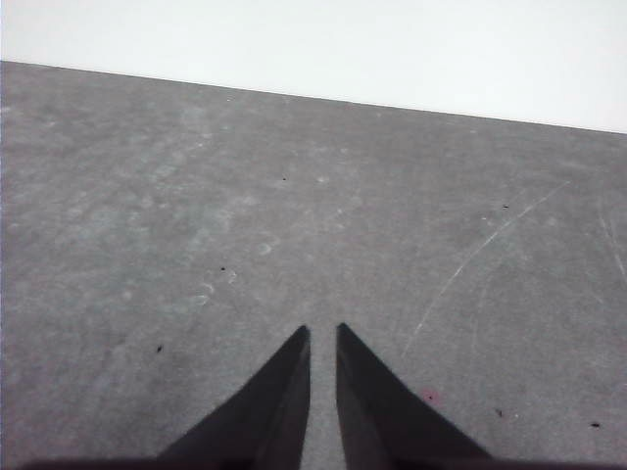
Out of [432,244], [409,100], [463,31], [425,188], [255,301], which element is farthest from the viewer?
[409,100]

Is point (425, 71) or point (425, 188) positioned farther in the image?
point (425, 71)

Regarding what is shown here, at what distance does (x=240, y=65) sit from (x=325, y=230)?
419 millimetres

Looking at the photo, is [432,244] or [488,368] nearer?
[488,368]

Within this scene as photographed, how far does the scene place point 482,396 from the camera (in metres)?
0.256

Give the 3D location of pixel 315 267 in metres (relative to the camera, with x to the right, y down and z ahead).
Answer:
(-0.004, 0.027, 0.341)

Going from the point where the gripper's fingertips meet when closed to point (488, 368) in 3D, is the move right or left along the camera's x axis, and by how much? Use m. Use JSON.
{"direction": "right", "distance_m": 0.102}

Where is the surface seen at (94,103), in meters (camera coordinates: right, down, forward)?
(-0.304, -0.175, 0.595)

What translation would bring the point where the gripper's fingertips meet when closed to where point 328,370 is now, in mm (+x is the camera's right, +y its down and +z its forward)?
(3, 51, 138)

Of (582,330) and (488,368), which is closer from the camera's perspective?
(488,368)

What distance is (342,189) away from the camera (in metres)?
0.455

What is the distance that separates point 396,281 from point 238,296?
0.119m

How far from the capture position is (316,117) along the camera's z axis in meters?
0.632

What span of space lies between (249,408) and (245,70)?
685 mm

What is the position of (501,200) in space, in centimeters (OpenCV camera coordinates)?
(18.9, -3.5, 46.7)

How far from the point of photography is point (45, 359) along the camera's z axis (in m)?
0.247

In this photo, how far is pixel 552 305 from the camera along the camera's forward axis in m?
0.328

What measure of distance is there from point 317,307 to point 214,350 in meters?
0.075

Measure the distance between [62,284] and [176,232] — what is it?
0.092 m

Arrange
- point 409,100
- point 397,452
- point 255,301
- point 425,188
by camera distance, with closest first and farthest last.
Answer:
point 397,452 < point 255,301 < point 425,188 < point 409,100

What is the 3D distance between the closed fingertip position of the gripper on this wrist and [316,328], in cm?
16.8

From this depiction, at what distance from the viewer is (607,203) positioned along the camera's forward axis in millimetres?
484

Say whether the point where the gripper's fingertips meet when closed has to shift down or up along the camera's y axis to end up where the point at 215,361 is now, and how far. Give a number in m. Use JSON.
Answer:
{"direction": "down", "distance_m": 0.045}

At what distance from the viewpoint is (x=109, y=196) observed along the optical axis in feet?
1.313

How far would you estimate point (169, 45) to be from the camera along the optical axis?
0.685 m

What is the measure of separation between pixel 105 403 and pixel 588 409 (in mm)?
266

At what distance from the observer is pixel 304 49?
667 millimetres
